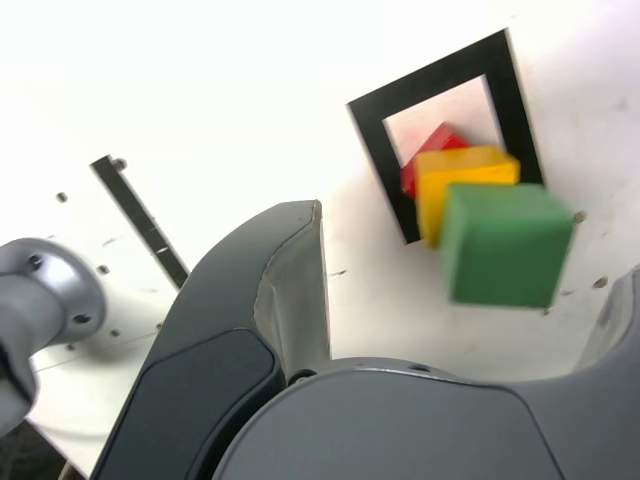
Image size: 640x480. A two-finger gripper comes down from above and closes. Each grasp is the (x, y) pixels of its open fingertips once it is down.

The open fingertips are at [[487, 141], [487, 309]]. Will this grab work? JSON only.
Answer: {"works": true}

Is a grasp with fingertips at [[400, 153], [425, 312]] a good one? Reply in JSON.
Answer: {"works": false, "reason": "slips"}

